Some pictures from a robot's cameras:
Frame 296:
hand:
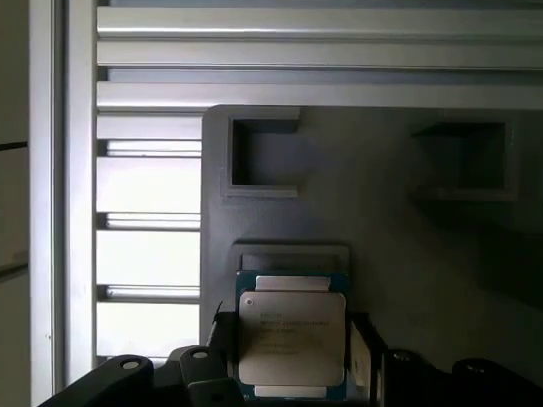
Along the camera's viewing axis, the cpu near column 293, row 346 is 6.1 in out.
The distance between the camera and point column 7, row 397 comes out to 41.5 in.
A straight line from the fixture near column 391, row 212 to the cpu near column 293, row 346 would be 3.5 in long.
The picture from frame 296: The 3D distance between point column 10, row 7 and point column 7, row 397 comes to 41.4 in.
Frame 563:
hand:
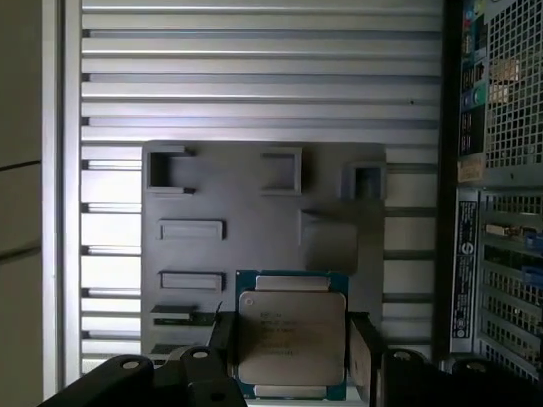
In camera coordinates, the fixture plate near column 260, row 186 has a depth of 13.9 in.
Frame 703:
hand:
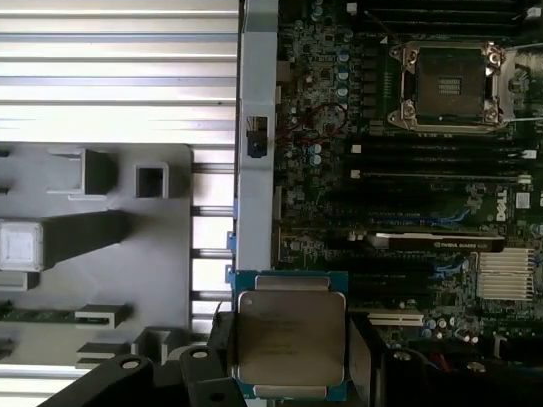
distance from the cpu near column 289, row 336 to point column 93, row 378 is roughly 3.2 in
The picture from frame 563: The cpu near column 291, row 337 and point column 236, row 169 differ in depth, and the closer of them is the cpu near column 291, row 337.
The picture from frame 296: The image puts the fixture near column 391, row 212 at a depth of 8.1 in.
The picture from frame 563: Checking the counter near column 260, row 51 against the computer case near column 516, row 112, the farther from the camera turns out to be the counter.
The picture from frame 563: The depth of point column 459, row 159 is 13.3 in.
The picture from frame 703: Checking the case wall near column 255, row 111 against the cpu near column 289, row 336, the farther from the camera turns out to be the case wall.
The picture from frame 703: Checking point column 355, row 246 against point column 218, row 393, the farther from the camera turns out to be point column 355, row 246.
